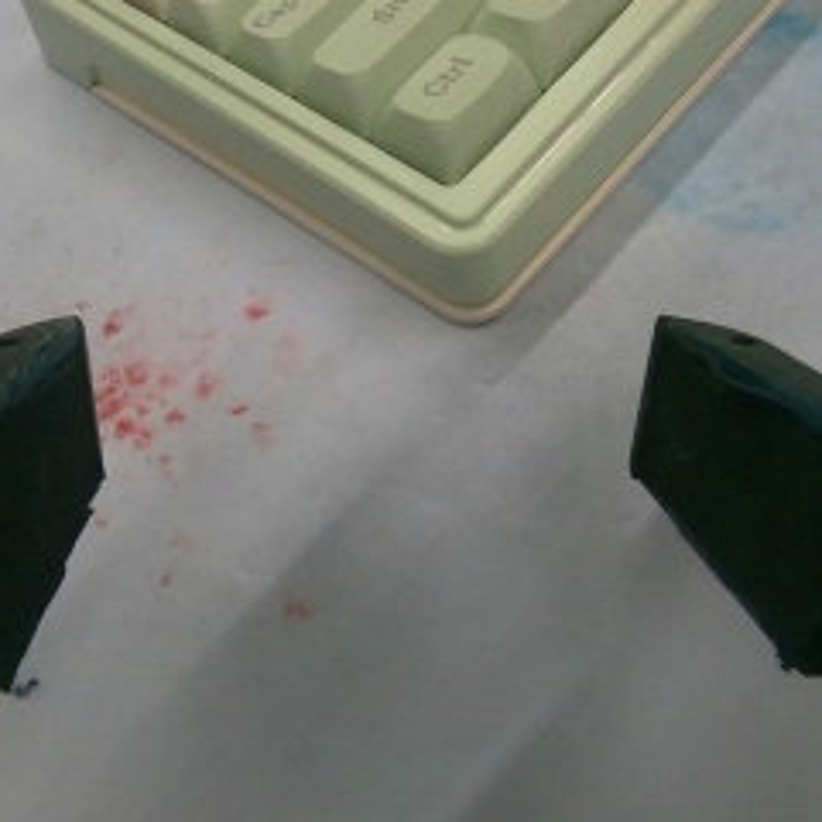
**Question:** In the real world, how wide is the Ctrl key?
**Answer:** 0.9 inches

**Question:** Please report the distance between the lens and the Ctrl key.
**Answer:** 4.5 inches

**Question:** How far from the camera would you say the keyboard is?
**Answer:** 4.5 inches

